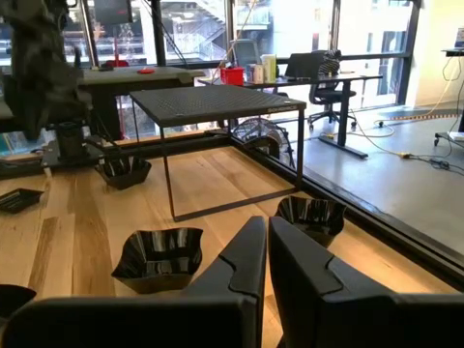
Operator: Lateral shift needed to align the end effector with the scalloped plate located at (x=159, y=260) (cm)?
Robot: 10.2 cm to the left
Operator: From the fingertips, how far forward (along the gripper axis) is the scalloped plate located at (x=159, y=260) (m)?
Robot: 0.206 m
